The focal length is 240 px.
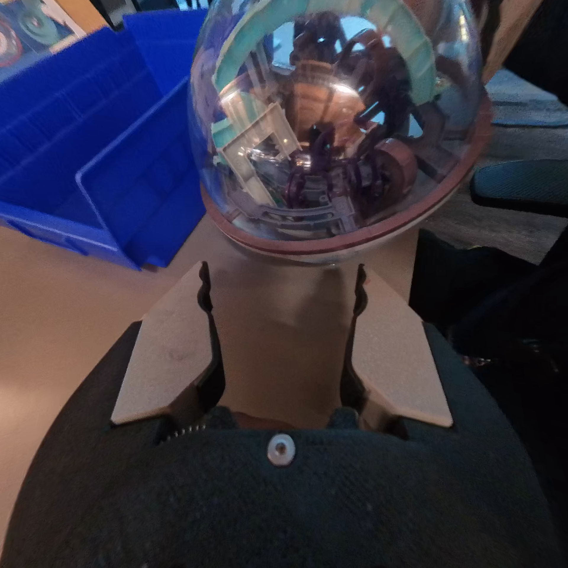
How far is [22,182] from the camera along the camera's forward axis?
25.2 cm

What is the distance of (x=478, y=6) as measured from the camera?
139 millimetres

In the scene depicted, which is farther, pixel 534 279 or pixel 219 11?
pixel 534 279

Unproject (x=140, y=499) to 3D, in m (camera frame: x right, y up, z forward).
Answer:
(-0.026, -0.039, 0.043)

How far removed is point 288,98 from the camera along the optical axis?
99 millimetres

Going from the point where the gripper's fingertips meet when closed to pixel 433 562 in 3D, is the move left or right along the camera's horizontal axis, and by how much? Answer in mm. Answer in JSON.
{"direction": "right", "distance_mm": 24}

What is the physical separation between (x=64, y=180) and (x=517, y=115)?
2.248 m

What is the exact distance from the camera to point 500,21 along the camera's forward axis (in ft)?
0.442

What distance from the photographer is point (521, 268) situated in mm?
323

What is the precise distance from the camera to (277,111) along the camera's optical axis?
3.97 inches

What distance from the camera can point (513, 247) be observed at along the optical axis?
1.023 metres

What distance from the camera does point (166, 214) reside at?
200 mm

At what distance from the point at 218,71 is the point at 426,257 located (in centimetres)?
34.7

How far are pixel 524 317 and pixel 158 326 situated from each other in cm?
27.5

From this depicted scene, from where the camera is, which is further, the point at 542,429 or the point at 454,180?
the point at 542,429

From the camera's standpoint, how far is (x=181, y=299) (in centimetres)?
9.8

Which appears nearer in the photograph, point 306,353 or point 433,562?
point 433,562

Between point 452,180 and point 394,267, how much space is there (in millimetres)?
95

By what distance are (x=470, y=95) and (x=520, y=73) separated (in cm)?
25.3

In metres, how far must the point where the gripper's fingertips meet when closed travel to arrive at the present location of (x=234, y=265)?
0.076

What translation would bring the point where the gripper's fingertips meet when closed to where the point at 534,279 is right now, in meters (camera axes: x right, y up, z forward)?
(0.236, -0.011, 0.072)

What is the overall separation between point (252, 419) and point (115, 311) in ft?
0.493

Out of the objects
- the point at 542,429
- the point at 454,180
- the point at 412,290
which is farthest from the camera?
the point at 412,290

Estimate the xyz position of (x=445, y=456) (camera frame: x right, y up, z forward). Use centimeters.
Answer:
(3.6, -3.8, 5.3)

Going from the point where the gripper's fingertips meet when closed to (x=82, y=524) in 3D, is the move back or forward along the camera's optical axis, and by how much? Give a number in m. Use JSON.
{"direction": "back", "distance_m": 0.112}

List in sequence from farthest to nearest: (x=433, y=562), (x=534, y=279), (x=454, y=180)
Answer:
(x=534, y=279)
(x=454, y=180)
(x=433, y=562)

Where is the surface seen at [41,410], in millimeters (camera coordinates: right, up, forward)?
(-174, -91, 172)
